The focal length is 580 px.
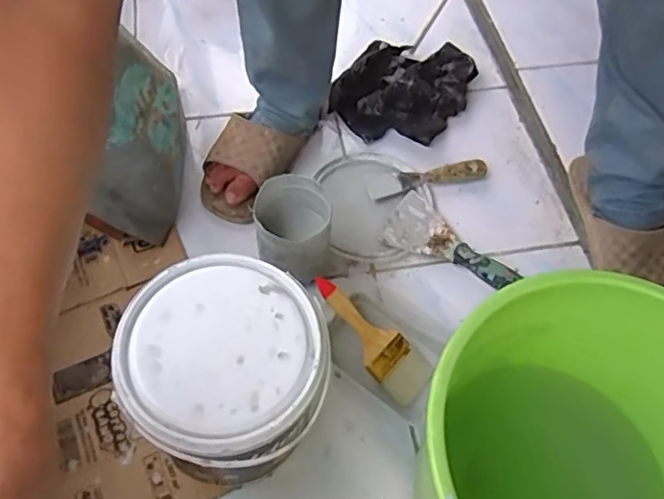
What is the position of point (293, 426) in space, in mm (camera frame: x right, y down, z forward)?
(-32, 147, 484)

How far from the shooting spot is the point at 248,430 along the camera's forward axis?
0.47m

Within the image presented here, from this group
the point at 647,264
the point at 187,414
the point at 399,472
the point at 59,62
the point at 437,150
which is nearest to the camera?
the point at 59,62

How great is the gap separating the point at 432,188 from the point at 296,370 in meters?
0.42

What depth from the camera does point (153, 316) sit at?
0.51 metres

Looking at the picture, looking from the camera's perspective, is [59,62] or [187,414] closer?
[59,62]

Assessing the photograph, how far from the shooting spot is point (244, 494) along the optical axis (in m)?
0.62

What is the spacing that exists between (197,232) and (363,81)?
0.35m

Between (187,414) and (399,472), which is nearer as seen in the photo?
(187,414)

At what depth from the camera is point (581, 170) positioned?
79.6cm

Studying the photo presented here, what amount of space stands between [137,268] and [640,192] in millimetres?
629

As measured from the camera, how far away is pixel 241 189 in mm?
786

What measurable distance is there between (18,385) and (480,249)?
614 millimetres

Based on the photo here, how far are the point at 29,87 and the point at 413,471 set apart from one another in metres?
0.54

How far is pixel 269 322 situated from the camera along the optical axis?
1.668ft

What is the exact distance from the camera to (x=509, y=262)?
78.6cm

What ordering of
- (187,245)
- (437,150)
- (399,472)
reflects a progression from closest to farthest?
(399,472), (187,245), (437,150)

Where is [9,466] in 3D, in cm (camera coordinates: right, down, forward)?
(-17.1, 11.5, 30.9)

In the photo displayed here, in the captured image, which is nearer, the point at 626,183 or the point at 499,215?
the point at 626,183

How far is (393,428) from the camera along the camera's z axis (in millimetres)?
654

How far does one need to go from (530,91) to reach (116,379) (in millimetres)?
735

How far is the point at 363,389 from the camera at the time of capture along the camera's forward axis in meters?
0.67

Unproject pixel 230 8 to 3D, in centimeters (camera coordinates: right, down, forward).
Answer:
(-17.6, -41.9, 101.1)
